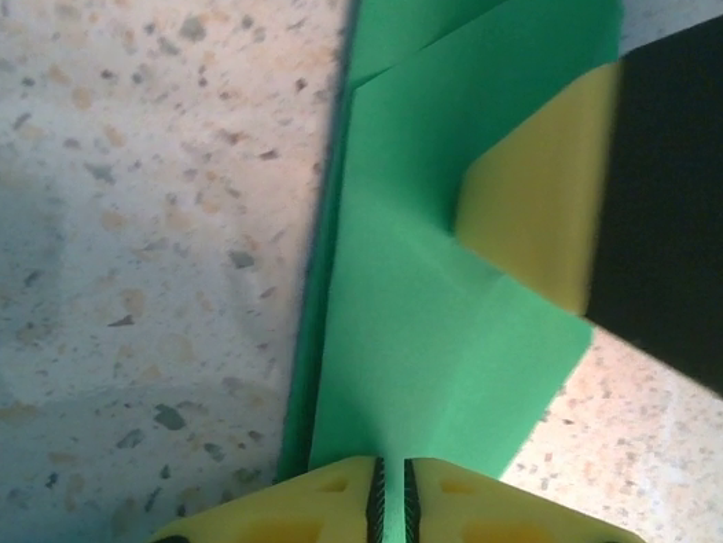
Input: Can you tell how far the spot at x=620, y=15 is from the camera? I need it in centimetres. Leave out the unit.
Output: 15.4
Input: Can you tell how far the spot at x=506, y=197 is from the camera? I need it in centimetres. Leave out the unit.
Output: 8.7
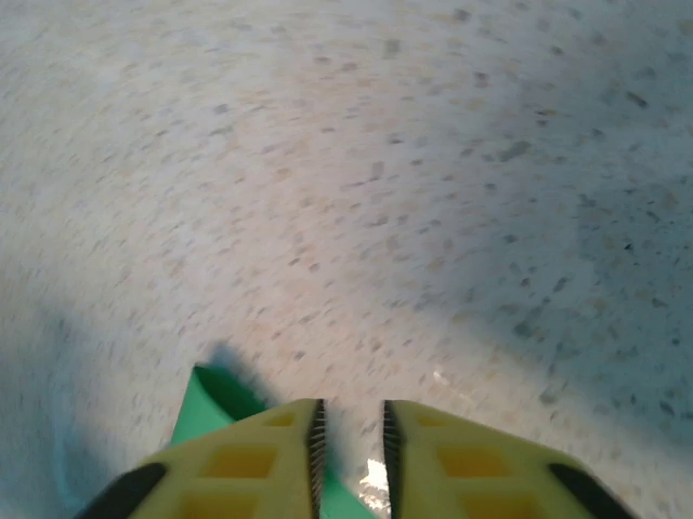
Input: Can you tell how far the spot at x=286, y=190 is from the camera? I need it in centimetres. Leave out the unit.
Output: 14.4
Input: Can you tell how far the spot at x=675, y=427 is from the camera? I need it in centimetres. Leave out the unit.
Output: 8.9
